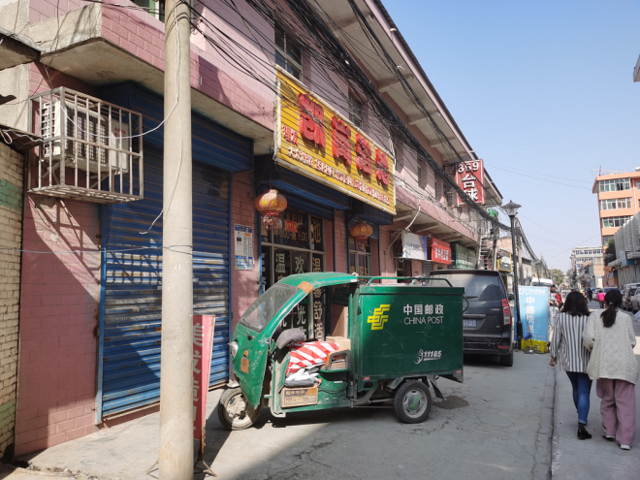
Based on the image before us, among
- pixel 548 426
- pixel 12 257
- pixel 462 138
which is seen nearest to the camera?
pixel 12 257

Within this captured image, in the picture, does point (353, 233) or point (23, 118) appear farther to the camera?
point (353, 233)

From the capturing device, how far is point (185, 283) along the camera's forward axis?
148 inches

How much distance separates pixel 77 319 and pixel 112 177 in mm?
1687

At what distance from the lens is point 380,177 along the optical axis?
10.9 meters

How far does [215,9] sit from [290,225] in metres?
4.42

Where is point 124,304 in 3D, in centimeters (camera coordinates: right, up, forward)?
(-252, -83, 563)

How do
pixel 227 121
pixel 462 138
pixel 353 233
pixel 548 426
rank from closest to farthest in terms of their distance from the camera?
pixel 548 426
pixel 227 121
pixel 353 233
pixel 462 138

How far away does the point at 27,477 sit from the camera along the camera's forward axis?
152 inches

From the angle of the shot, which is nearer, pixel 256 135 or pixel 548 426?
pixel 548 426

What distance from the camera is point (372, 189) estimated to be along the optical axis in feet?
34.4

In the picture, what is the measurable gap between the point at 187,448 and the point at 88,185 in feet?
9.24

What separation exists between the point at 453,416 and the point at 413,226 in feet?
39.4

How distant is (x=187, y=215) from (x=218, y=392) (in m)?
4.19

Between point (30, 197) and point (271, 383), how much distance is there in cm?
326

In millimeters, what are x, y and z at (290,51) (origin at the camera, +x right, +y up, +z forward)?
(-662, 4213, 9781)

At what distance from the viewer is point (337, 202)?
416 inches

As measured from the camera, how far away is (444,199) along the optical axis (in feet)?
71.9

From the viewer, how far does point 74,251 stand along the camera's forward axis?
5.02 metres

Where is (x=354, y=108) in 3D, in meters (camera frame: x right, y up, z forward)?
(1.00, 3.84, 12.72)

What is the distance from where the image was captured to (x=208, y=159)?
22.5 ft

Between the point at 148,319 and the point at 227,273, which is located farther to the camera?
the point at 227,273

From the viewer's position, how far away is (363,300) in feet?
17.2
